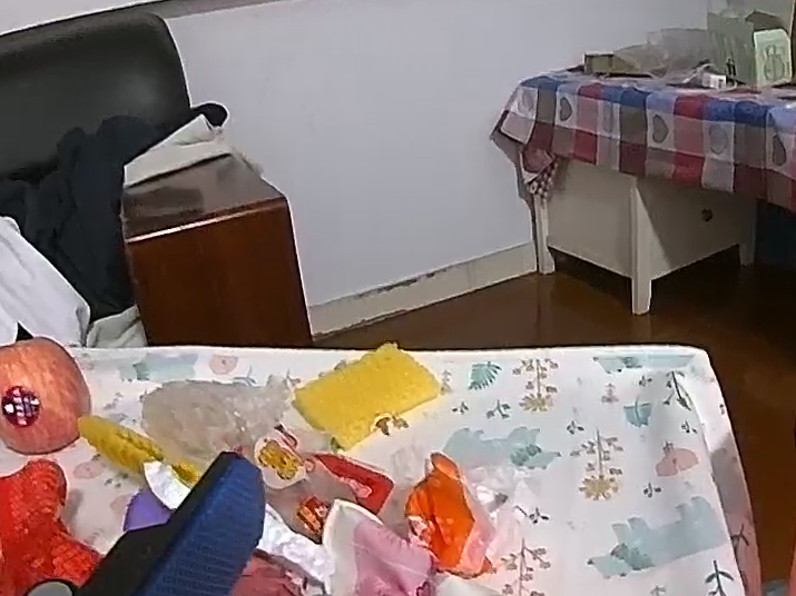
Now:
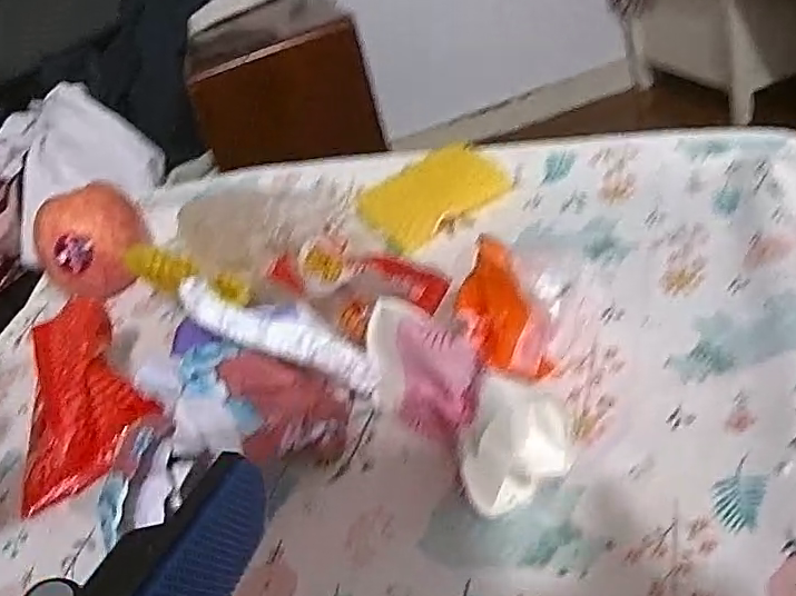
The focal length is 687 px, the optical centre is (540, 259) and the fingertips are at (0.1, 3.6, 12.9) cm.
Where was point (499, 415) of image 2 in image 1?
out of view
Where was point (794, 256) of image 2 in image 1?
[701, 465]
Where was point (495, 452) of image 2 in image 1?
out of view
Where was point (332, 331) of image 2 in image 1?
[290, 526]
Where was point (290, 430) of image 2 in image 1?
out of view
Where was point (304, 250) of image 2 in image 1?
[258, 446]
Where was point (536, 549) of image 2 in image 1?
out of view
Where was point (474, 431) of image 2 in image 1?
out of view
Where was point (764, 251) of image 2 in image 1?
[674, 461]
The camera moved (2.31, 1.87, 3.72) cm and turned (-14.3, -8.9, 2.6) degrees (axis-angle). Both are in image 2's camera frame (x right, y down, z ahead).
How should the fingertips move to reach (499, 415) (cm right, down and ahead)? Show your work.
Same point in image 1: out of view, so can't triangulate
Estimated depth ≈ 20.6 cm
Right of the camera = (x - centre x) · depth / focal length = (499 - 540) · 20.6 / 687 = -1.2 cm
Down from the camera = (y - centre y) · depth / focal length = (415 - 259) · 20.6 / 687 = 4.7 cm
From the fingertips = (right, down, depth) - fingertips = (-1.2, 4.7, 20.6) - (0.1, 3.6, 12.9) = (-1.3, 1.1, 7.7) cm
Between the fingers? no
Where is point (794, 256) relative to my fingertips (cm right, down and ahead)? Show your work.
Same point in image 1: (701, 465)
Lens distortion: too large to triangulate
Estimated depth ≈ 29.9 cm
Right of the camera ≈ 11.6 cm
Down from the camera ≈ -0.2 cm
From the fingertips = (right, down, depth) - fingertips = (11.6, -0.2, 29.9) - (0.1, 3.6, 12.9) = (11.5, -3.8, 17.0) cm
Between the fingers? no
